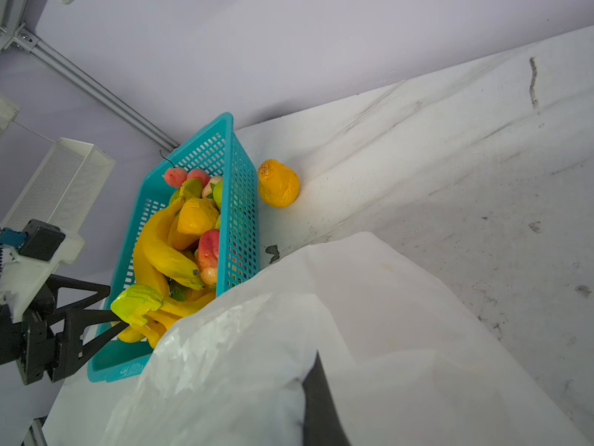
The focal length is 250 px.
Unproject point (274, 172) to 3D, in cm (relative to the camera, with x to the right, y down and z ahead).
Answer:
(-3.1, -6.7, 35.0)

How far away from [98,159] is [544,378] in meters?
0.751

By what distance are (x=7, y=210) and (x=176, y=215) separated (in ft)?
1.341

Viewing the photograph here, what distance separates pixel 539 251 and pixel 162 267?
41.5 cm

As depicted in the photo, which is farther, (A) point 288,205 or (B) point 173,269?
(A) point 288,205

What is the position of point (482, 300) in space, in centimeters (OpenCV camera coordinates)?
(16.7, 6.5, 22.7)

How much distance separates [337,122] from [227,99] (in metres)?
0.285

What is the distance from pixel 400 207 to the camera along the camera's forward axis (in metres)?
0.301

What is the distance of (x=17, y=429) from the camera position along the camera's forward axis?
0.578 metres

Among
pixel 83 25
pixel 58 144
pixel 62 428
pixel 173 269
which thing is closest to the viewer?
pixel 173 269

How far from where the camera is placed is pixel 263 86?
0.493 m

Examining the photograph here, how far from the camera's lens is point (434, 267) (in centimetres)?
25.8

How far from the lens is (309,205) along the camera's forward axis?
1.252 feet

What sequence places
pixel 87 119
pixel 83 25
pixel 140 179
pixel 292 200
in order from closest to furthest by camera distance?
pixel 292 200
pixel 83 25
pixel 87 119
pixel 140 179

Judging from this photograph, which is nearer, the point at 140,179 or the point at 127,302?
the point at 127,302

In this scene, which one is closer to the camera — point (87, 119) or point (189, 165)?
point (189, 165)

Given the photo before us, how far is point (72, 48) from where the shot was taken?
21.53 inches

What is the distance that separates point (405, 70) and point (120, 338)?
0.560m

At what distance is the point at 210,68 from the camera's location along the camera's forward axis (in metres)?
0.490

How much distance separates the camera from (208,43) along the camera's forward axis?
0.440 m

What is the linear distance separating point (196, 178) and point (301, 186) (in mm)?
206

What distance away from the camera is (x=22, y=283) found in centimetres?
25.6

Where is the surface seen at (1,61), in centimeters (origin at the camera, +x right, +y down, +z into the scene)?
(-62.8, -32.1, 52.3)
